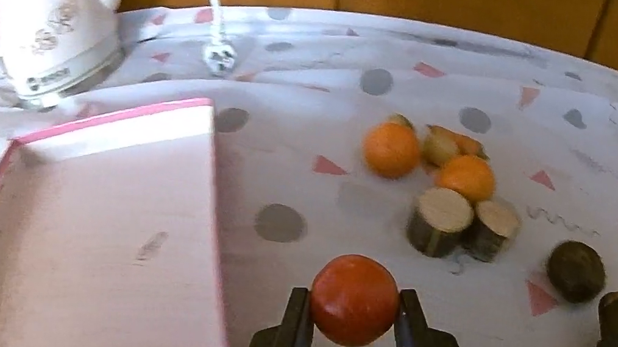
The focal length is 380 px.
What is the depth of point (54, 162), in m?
0.236
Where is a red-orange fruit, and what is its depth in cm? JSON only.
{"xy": [353, 299], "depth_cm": 11.0}
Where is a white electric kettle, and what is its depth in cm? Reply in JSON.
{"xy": [52, 32], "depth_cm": 25.7}
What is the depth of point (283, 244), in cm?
21.1
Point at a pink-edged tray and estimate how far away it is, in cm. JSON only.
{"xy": [80, 238], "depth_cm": 19.2}
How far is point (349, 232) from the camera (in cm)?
22.3
